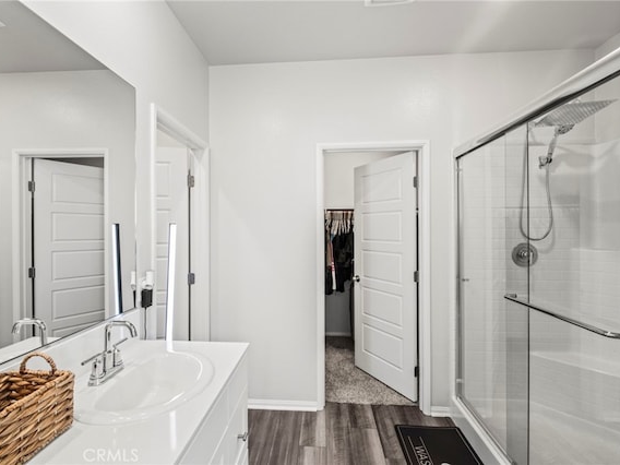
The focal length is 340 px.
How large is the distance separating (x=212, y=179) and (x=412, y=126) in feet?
5.16

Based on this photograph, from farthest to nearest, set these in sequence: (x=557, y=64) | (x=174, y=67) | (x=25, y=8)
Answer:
1. (x=557, y=64)
2. (x=174, y=67)
3. (x=25, y=8)

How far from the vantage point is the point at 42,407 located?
771 millimetres

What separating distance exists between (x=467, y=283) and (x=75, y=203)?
233 cm

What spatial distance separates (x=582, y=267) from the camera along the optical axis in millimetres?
1783

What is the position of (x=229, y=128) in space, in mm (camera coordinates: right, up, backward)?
(-629, 814, -2637)

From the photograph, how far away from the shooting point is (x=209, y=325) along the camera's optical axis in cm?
261

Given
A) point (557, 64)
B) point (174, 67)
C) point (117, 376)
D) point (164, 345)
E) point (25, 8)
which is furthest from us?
point (557, 64)

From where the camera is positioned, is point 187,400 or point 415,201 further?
point 415,201

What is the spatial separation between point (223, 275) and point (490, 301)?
188 centimetres

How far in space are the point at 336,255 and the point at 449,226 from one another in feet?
5.27

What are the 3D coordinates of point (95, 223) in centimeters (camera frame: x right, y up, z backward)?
(-83, 4, -128)

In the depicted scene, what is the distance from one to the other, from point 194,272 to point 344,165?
237 centimetres

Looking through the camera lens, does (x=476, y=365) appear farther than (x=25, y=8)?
Yes

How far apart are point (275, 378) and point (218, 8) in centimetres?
254

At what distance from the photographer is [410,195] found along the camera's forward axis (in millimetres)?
2674

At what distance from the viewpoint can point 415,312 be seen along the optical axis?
105 inches

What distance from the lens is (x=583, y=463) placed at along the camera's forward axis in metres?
1.72

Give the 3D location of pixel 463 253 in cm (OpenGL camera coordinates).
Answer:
(109, -15, -246)

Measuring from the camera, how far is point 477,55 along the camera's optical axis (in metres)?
2.53

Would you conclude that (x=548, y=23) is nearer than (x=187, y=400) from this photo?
No

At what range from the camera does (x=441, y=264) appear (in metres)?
2.57

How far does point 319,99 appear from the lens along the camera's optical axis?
2599 millimetres
